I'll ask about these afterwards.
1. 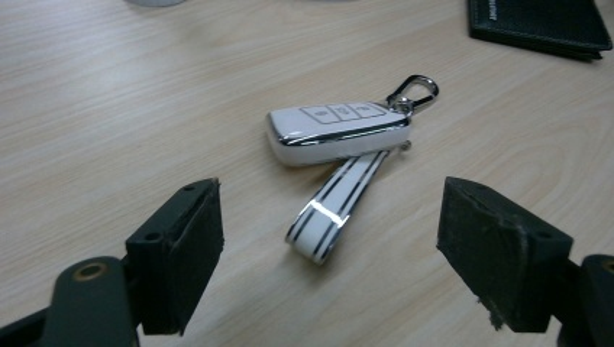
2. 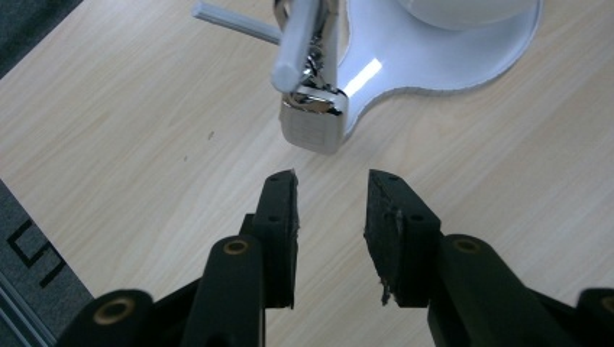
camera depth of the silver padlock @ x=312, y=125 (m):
0.184
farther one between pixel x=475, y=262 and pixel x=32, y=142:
pixel x=32, y=142
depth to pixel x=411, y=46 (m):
0.281
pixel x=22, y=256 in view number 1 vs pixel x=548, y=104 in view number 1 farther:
pixel x=548, y=104 in view number 1
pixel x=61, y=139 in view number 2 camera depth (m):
0.317
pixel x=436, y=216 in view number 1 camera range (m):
0.151
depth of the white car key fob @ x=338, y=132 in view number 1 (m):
0.141
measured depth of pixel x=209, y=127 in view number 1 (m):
0.167
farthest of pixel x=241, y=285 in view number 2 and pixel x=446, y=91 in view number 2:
pixel x=446, y=91 in view number 2
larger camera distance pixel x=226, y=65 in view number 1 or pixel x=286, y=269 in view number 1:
pixel x=226, y=65 in view number 1
